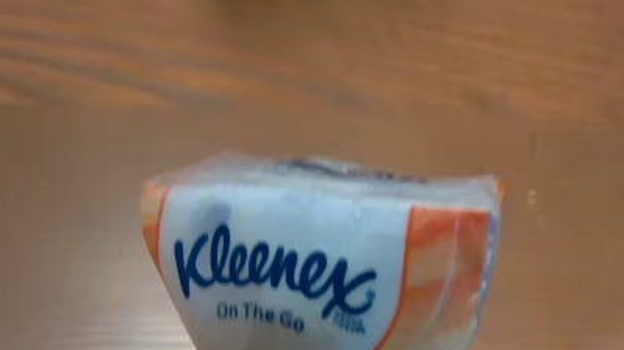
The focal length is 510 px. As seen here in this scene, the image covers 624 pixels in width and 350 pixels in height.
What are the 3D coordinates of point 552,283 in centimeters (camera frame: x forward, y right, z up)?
(32.1, 15.7, -7.1)

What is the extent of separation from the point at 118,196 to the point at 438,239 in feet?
0.816

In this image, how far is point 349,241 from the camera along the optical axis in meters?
0.062

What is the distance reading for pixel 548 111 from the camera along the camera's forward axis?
1.012 ft

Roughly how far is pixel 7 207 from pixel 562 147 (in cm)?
32.2

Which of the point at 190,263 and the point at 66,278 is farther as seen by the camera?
the point at 66,278

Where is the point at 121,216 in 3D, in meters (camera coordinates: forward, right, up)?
(0.281, -0.104, -0.023)

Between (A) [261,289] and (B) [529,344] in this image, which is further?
(B) [529,344]

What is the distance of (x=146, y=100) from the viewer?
0.909ft

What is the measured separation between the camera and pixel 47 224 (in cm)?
27.6

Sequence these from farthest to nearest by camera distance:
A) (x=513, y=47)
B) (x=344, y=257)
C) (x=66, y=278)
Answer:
1. (x=513, y=47)
2. (x=66, y=278)
3. (x=344, y=257)

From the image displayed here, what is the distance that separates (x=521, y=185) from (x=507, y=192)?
0.010 metres

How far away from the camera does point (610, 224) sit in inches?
12.69

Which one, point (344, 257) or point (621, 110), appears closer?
point (344, 257)

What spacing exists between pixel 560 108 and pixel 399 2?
0.120 metres

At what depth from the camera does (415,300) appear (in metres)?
0.062

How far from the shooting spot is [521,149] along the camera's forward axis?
1.012 ft

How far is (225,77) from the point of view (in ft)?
0.923

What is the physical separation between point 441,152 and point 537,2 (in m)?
0.106

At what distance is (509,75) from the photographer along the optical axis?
0.993 ft

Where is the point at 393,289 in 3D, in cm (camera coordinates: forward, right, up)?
(6.2, 1.0, -1.4)

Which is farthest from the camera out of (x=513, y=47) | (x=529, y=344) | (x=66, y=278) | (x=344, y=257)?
(x=529, y=344)

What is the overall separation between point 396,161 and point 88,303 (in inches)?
7.54
